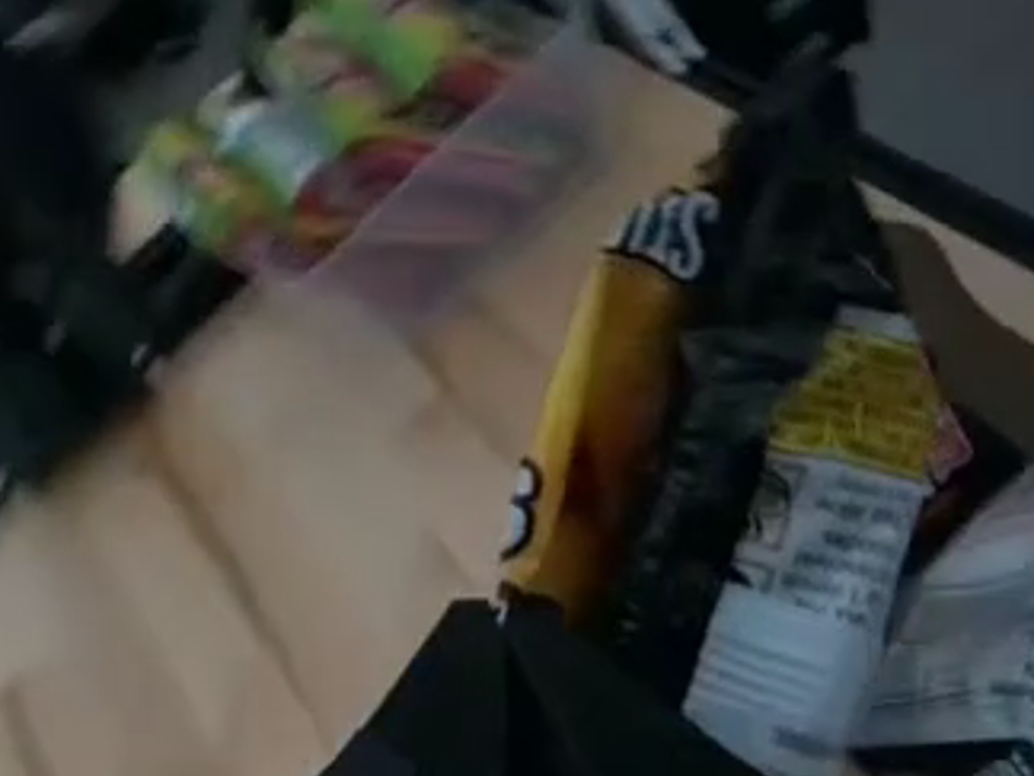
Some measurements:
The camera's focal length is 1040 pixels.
[INFO] the yellow label near 863,407 width (real): 21 mm.
